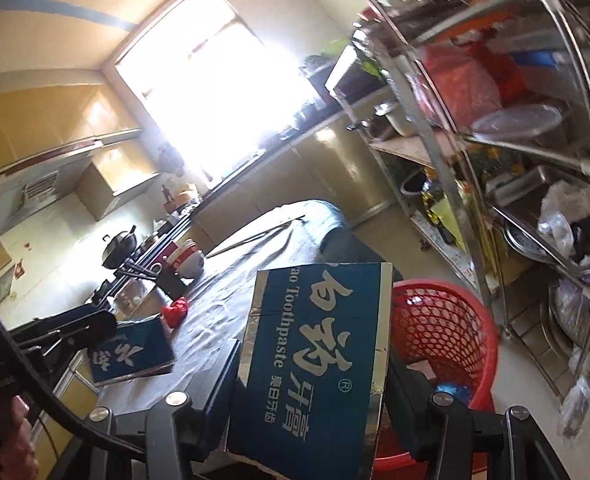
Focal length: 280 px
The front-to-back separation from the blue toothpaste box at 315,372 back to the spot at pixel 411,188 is 0.975 metres.
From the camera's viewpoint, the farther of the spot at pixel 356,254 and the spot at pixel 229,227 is the spot at pixel 229,227.
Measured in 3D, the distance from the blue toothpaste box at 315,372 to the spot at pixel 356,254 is 0.415 metres.
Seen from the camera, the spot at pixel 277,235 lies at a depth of 0.680 metres.
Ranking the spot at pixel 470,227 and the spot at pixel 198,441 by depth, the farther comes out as the spot at pixel 470,227.
